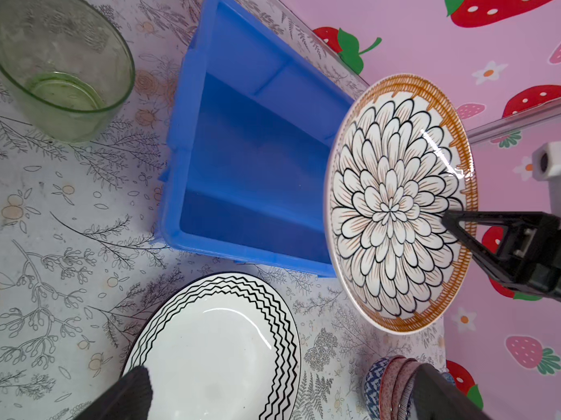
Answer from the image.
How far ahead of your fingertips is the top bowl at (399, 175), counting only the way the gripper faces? 197mm
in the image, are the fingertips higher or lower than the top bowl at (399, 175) lower
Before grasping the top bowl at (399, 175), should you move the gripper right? yep
